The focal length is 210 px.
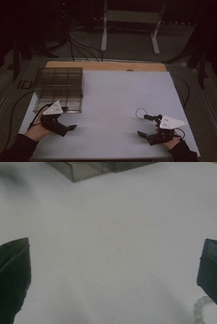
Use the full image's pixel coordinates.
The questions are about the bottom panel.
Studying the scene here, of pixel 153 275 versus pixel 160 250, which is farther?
pixel 160 250

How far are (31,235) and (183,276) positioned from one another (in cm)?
17.6

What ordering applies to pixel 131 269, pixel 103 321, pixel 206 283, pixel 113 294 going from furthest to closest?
pixel 131 269 → pixel 113 294 → pixel 103 321 → pixel 206 283

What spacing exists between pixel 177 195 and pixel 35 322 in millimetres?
275

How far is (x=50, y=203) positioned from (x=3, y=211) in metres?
0.07

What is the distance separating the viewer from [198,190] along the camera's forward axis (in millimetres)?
351

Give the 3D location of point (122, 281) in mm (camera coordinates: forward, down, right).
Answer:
(202, 37, 12)

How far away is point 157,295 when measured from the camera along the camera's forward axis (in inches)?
7.53

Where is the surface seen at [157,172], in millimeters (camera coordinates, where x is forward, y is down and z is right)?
(407, -135, 92)

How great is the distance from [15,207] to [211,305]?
0.899ft

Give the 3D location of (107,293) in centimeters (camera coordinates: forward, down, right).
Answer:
(19.1, 4.5, -0.1)

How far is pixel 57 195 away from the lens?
33.1 cm

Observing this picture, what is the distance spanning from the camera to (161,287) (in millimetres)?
198

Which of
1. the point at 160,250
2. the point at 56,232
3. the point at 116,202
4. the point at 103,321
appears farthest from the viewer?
the point at 116,202

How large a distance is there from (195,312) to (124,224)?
13.4 cm

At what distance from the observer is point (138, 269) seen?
215 mm

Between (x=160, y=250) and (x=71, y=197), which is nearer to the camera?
(x=160, y=250)

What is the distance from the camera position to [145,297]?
190 millimetres

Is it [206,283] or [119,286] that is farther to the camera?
[119,286]

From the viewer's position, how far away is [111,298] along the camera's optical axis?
0.19m

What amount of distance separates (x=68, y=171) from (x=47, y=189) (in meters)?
0.05

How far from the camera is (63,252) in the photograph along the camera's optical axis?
22.9cm

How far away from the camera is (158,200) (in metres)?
0.32
